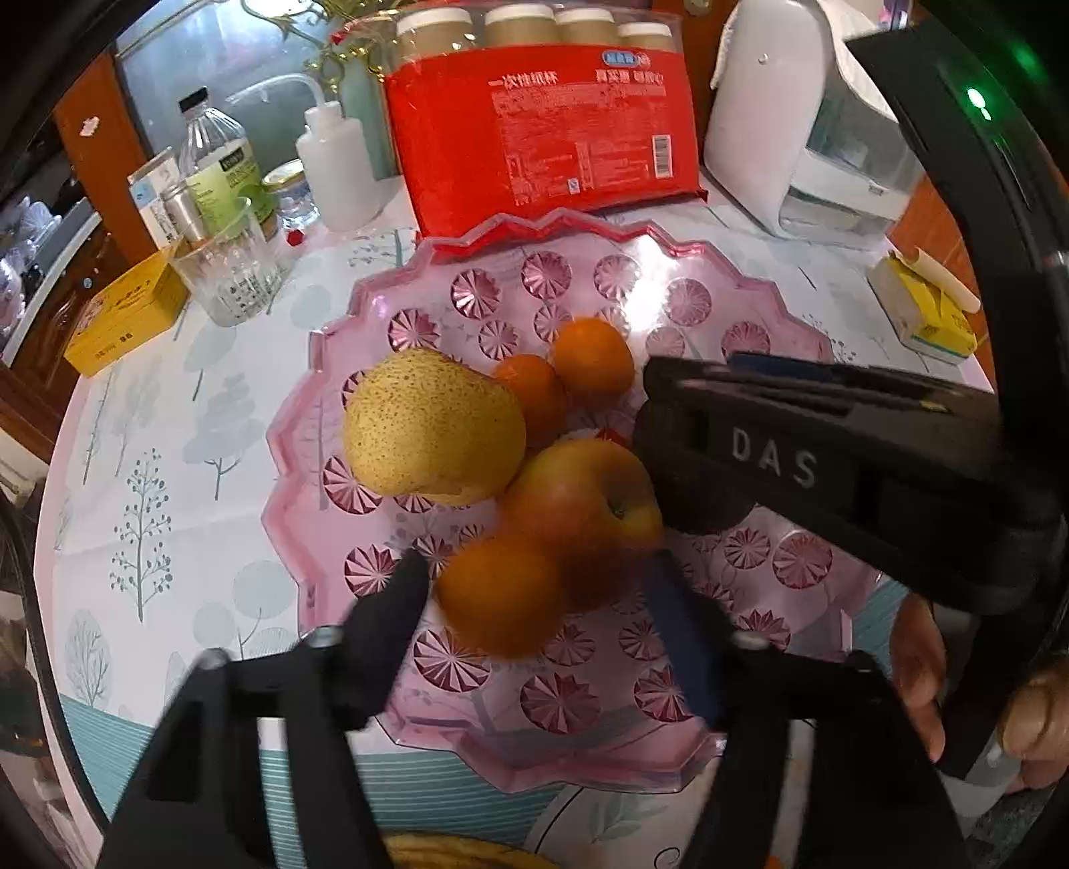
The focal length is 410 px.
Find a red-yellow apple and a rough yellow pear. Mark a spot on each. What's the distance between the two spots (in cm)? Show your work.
Red-yellow apple: pixel (584, 499), depth ≈ 14.6 cm
Rough yellow pear: pixel (435, 430), depth ≈ 13.3 cm
Gap across the image ≈ 5.6 cm
Depth gap = 14.6 − 13.3 = 1.3 cm
Distance = √(gap across the image² + depth gap²) = √(5.6² + 1.3²) = 5.7 cm
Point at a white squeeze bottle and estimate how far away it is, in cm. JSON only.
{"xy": [332, 149], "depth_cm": 24.8}
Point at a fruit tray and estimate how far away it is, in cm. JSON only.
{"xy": [595, 713], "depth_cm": 12.5}
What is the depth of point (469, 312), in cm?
21.9
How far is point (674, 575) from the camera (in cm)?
9.8
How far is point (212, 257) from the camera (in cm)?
21.3
